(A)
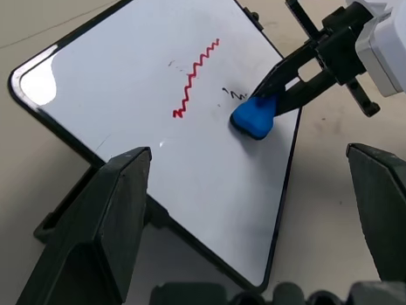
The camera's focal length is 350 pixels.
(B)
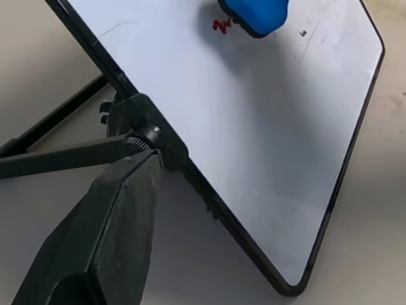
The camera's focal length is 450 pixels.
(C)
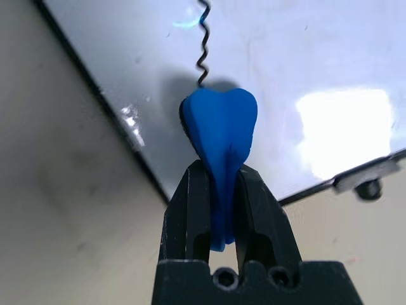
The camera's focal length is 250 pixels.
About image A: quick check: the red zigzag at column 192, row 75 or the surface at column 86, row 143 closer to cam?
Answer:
the surface at column 86, row 143
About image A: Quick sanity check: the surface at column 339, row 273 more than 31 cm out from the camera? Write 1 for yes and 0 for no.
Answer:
0
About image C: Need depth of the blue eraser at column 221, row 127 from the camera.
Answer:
10.8 cm
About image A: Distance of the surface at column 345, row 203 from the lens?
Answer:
16.9 cm
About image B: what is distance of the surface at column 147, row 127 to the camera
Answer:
9.7 cm
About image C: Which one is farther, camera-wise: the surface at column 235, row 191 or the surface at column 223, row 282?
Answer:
the surface at column 235, row 191
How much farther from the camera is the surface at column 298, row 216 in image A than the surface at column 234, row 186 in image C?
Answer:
5.7 cm
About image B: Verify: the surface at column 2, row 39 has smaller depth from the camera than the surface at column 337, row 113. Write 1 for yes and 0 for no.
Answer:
0
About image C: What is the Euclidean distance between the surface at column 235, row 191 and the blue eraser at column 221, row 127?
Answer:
2.8 cm
